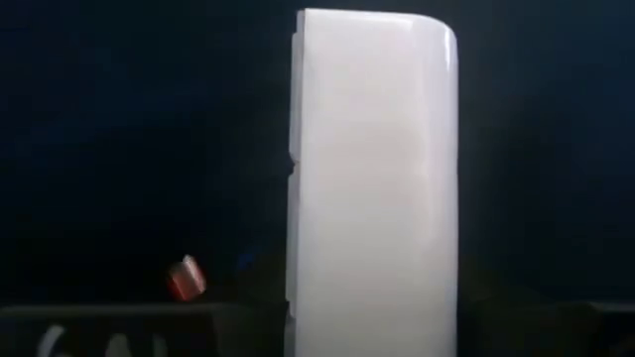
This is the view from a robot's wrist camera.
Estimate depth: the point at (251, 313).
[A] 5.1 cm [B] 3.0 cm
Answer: [A]
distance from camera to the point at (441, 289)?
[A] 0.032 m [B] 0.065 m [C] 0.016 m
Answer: [B]
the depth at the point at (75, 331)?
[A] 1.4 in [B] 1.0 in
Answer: [A]
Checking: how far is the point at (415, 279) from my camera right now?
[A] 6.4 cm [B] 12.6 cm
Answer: [A]
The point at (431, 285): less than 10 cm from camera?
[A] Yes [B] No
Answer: [A]
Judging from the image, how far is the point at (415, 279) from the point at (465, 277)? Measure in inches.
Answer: 0.5 in
